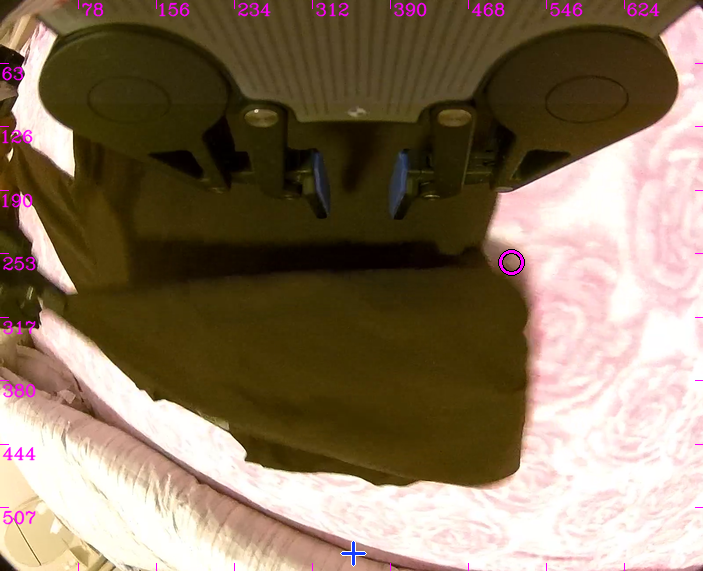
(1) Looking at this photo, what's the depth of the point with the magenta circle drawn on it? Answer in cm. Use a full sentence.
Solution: The distance from the camera to the point with the magenta circle drawn on it is 18.7 cm.
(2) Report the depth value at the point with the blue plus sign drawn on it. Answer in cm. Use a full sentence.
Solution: The depth of the point with the blue plus sign drawn on it is 36.4 cm.
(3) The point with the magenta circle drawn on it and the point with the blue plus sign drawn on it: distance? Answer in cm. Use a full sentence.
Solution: The distance separating the point with the magenta circle drawn on it and the point with the blue plus sign drawn on it is roughly 46.0 cm.
